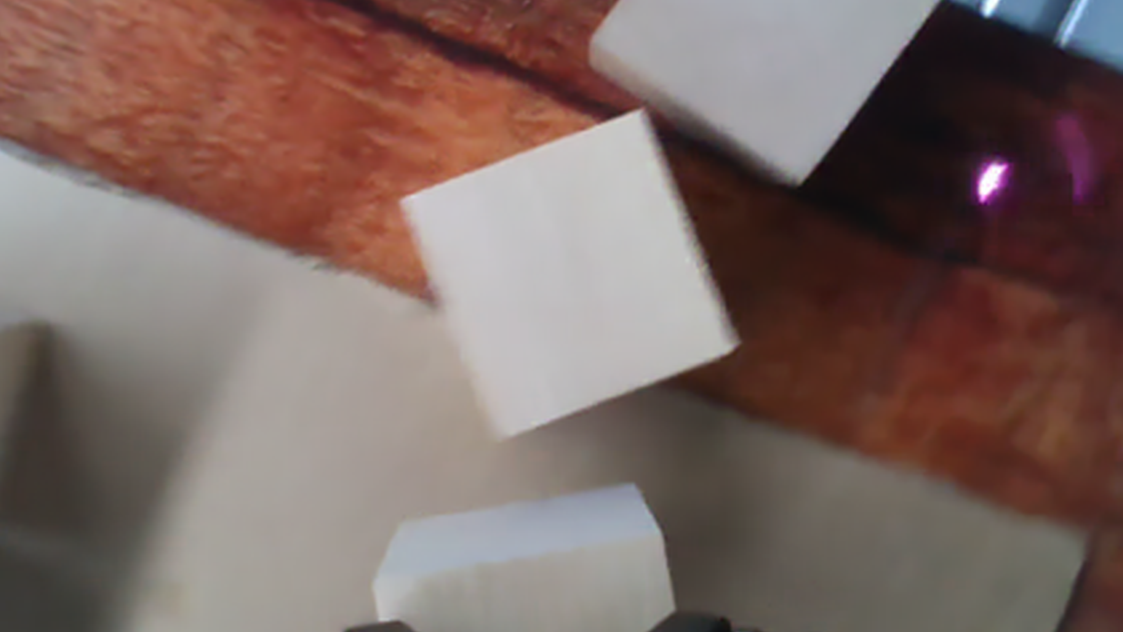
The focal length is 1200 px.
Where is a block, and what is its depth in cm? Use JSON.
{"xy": [558, 244], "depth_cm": 27.5}
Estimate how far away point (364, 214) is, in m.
0.34
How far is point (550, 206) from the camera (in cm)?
27.4
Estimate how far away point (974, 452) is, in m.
0.34
